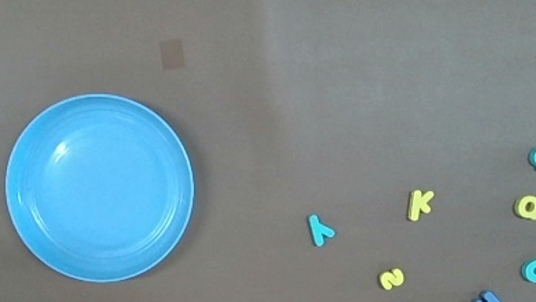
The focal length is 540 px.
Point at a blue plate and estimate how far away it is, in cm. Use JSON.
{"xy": [99, 176], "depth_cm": 58.1}
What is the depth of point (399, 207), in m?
0.58
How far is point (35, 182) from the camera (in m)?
0.58
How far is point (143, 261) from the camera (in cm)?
58.1
